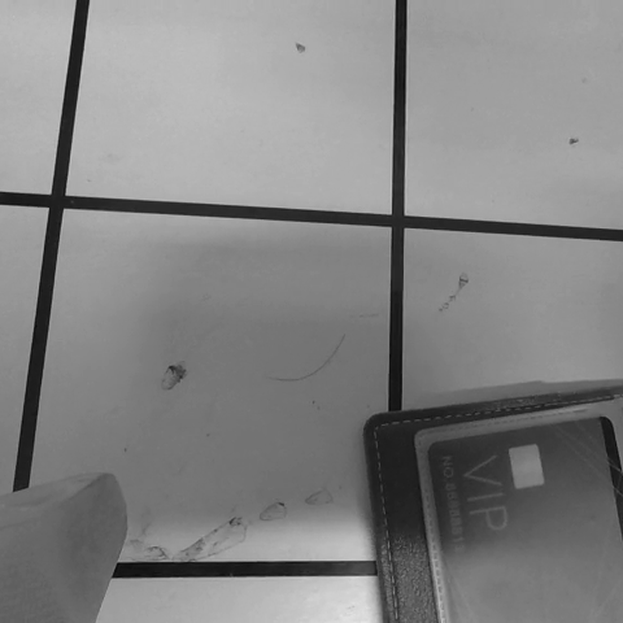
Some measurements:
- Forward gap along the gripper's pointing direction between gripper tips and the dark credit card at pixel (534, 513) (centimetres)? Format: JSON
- {"value_cm": 3.2}
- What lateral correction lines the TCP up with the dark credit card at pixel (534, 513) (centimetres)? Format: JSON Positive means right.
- {"right_cm": 4.3}
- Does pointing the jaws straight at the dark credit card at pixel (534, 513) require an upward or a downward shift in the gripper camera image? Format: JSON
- {"value": "down"}
